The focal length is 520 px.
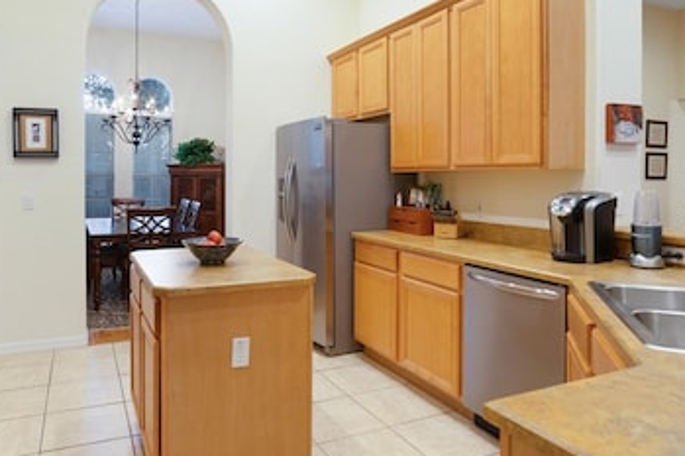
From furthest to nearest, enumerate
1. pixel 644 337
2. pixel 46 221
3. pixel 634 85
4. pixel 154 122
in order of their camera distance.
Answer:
pixel 154 122, pixel 46 221, pixel 634 85, pixel 644 337

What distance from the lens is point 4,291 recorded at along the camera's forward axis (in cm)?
348

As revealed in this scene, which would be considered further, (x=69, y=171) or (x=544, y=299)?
(x=69, y=171)

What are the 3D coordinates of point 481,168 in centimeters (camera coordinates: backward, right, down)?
(-309, 80, -36)

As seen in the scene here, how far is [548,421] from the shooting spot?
0.94 m

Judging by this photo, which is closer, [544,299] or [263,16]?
[544,299]

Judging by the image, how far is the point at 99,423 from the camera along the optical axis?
8.68ft

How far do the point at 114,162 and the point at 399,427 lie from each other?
5989 mm

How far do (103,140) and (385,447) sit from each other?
6.23 meters

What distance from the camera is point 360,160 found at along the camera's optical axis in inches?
147

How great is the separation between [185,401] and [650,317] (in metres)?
1.62

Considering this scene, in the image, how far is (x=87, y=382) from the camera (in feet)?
10.3

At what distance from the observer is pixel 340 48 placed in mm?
4472

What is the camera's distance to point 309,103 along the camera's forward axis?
4.49 meters

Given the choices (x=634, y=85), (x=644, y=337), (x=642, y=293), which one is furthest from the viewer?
(x=634, y=85)

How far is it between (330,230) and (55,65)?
2322 millimetres

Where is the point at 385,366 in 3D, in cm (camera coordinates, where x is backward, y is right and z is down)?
(-359, 27, 92)

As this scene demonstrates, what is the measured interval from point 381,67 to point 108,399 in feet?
9.44

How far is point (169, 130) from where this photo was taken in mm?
7361

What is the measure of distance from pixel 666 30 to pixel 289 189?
5.37m

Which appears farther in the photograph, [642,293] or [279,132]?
[279,132]

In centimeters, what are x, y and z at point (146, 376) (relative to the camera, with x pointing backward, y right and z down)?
(-220, -85, 63)

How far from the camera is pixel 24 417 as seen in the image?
2.66 metres
